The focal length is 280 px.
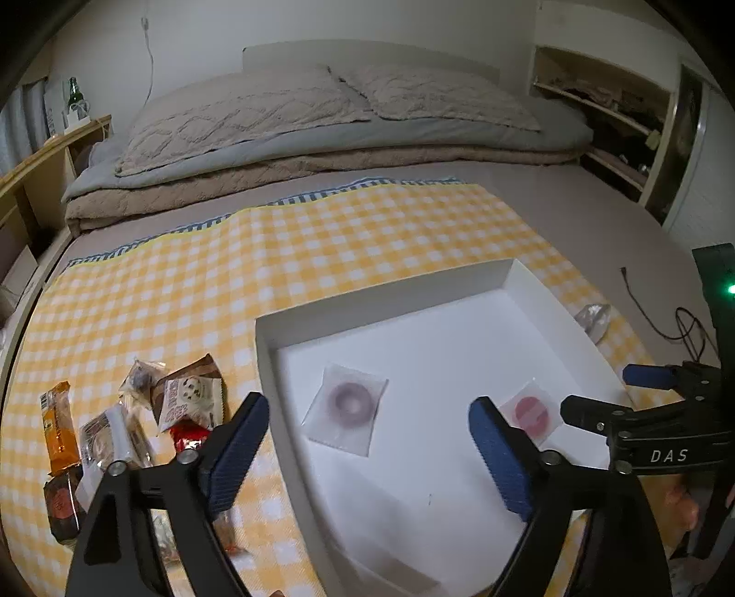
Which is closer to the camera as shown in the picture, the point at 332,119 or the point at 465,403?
the point at 465,403

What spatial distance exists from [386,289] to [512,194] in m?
0.54

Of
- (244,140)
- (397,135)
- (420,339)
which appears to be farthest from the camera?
(397,135)

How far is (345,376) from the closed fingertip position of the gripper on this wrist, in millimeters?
123

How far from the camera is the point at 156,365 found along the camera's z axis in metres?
0.25

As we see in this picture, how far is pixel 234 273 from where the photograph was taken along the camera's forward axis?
340mm

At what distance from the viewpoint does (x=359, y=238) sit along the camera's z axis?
15.49 inches

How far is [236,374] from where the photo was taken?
25.2cm

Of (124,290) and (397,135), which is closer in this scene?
(124,290)

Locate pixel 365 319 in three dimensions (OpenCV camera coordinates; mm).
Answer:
(-5, -4, 282)

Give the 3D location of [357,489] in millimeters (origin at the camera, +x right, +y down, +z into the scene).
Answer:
(-9, 122, 189)

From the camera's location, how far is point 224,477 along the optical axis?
6.2 cm

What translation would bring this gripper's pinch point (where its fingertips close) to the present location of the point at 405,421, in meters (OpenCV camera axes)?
(0.029, 0.046, 0.096)

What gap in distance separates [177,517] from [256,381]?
0.22 metres

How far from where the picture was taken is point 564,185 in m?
0.69

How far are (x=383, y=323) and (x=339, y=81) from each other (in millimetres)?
861

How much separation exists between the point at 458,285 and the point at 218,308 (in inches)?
10.79

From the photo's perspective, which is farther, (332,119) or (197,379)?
(332,119)

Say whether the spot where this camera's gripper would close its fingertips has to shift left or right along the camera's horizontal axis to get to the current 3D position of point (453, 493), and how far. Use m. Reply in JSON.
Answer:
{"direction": "right", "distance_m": 0.064}

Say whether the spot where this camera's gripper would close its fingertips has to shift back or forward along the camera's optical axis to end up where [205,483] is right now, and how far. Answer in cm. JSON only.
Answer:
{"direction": "back", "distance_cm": 7.5}

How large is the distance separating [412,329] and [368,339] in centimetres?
4.5

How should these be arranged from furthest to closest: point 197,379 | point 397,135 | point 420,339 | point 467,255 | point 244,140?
point 397,135
point 244,140
point 467,255
point 420,339
point 197,379

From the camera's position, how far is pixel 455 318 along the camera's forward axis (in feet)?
0.99

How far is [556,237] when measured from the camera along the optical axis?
46.4 cm

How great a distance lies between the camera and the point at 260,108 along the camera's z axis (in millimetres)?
546

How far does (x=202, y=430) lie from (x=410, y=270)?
0.29 meters

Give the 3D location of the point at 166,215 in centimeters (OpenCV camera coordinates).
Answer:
(-45.4, -24.3, 49.2)
